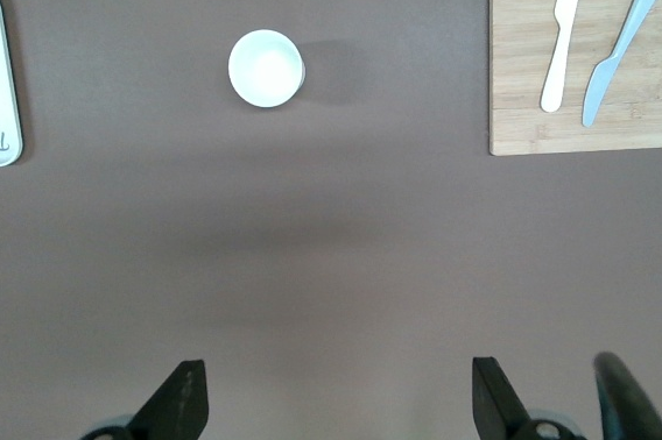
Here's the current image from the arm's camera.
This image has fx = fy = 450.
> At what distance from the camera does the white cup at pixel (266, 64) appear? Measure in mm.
465 mm from the camera.
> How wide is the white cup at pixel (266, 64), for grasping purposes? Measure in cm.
My estimate is 7.7 cm.
